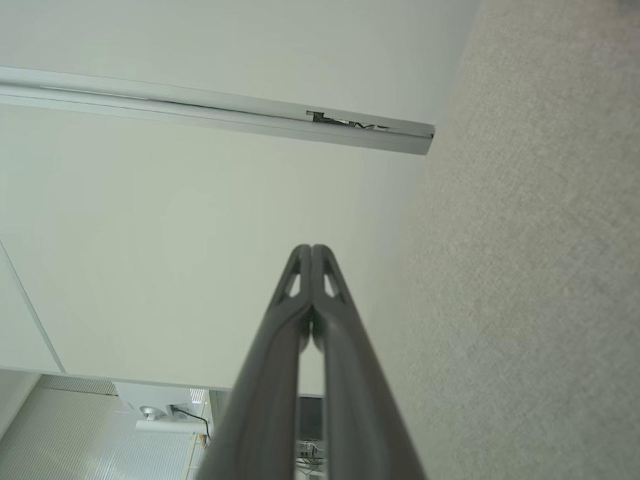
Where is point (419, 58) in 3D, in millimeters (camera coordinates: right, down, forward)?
(181, -333, 593)

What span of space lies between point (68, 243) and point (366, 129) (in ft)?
2.653

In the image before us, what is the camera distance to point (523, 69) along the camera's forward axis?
0.218 meters

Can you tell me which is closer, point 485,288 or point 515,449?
point 515,449

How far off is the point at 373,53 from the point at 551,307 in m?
0.559

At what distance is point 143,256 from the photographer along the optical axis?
86.2 centimetres

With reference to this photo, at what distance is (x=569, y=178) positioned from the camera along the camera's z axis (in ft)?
0.559

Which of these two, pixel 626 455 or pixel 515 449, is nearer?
pixel 626 455

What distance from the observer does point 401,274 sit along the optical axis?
41.3 cm

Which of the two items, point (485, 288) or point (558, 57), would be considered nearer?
point (558, 57)

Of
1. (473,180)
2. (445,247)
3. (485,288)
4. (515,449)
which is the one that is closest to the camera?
(515,449)

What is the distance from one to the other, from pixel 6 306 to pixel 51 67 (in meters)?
0.790

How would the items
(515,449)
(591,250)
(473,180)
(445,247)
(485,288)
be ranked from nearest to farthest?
(591,250) < (515,449) < (485,288) < (473,180) < (445,247)

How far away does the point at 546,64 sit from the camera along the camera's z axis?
19.6 centimetres

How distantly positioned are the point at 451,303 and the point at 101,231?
2.827 ft

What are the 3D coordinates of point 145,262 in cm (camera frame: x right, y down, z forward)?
(-47.3, 6.0, 87.5)

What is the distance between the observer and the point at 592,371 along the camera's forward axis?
0.147 meters

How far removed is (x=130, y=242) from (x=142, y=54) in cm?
45.8

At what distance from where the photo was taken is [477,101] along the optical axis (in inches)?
10.93

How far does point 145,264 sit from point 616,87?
962mm

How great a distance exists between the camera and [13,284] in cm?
91.4

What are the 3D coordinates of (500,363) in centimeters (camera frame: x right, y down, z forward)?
(11.4, 7.9, 20.7)

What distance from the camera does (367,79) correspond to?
615 millimetres
